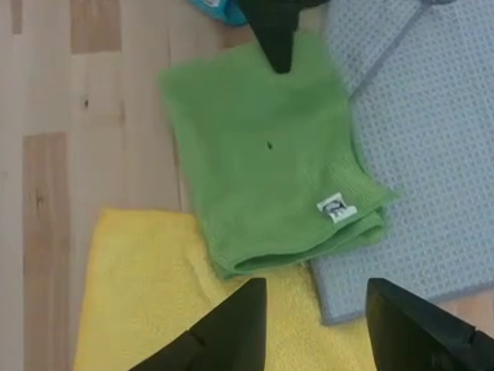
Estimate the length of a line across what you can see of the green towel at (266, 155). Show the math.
True size: about 14.1 cm
Endpoints: (186, 178), (352, 132)
Apparent size = sqrt((352 - 186)^2 + (178 - 132)^2) = 172 px
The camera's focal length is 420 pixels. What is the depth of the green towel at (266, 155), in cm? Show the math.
Depth = focal length * true size / apparent size = 420 * 14.1 / 172 = 34.4 cm
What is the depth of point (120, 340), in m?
0.330
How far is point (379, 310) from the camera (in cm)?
9.5
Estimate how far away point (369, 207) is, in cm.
32.2
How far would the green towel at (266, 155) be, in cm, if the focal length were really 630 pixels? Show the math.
Depth = focal length * true size / apparent size = 630 * 14.1 / 172 = 51.6 cm
